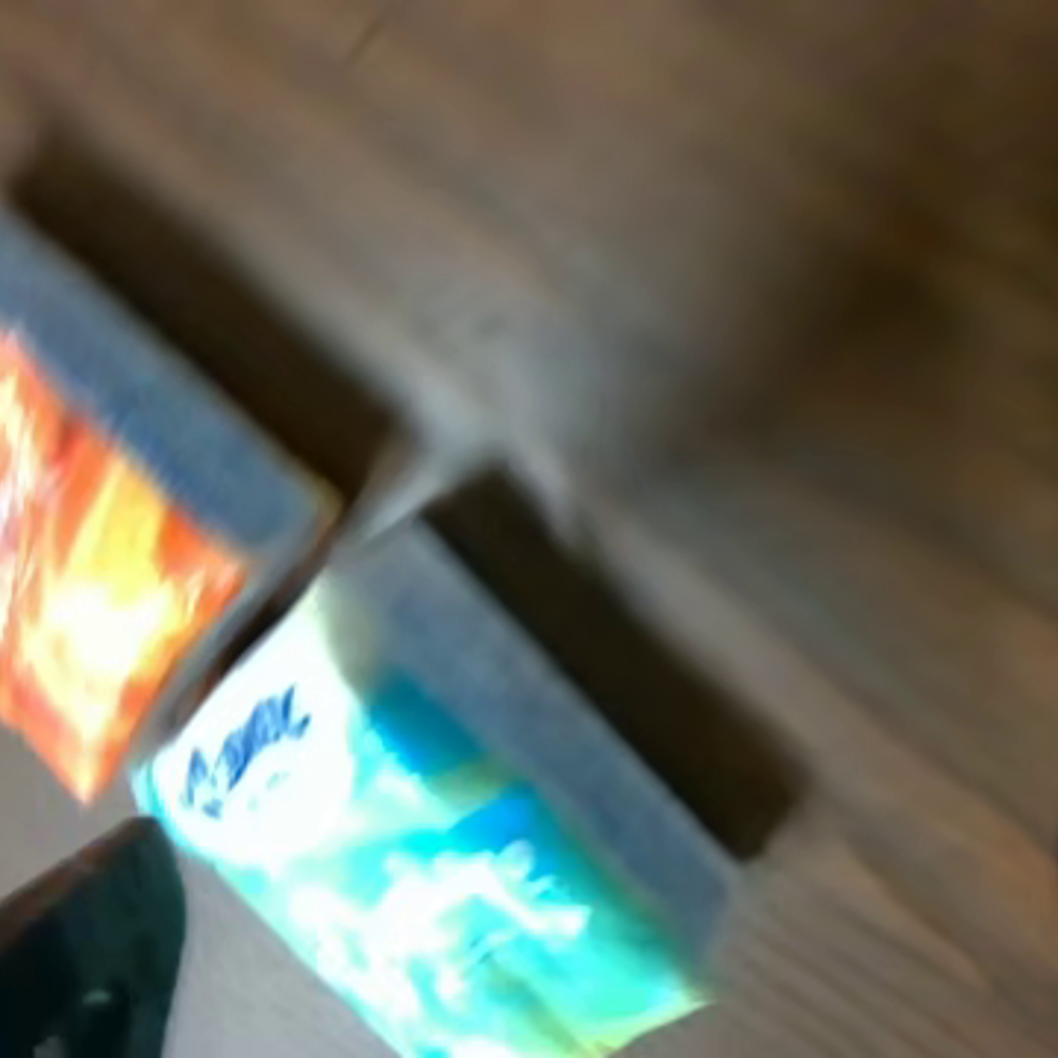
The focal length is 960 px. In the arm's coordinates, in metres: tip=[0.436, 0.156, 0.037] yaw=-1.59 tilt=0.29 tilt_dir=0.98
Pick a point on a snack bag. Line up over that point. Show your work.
Snack bag: at (7, 456)
Where the gripper would land: (643, 745)
Gap right in the picture ≈ -0.083 m
Gap up in the picture ≈ 0.033 m
Picture right, in the arm's axes = (cos(yaw), sin(yaw)) = (cos(-1.59), sin(-1.59)) = (-0.019, -1.000)
Picture up, in the arm's axes = (-sin(yaw), cos(yaw)) = (1.000, -0.019)
Move = gap right × picture right + gap up × picture up = -0.083 × (-0.019, -1.000) + 0.033 × (1.000, -0.019) = (0.035, 0.082) m
Target = tip + move = (0.436, 0.156) + (0.035, 0.082) = (0.471, 0.238) m
Length of the move = √(0.035² + 0.082²) = 0.089 m
Lined up already (within 0.02 m)? 0.089 ≥ 0.02, so no
